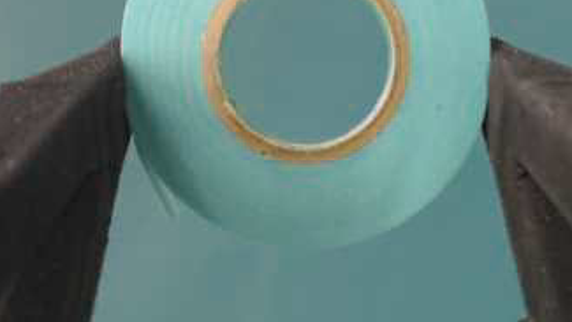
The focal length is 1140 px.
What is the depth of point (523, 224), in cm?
13.5
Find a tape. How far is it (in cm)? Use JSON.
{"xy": [340, 190], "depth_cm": 15.2}
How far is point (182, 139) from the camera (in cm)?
15.0
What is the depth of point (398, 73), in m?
0.151
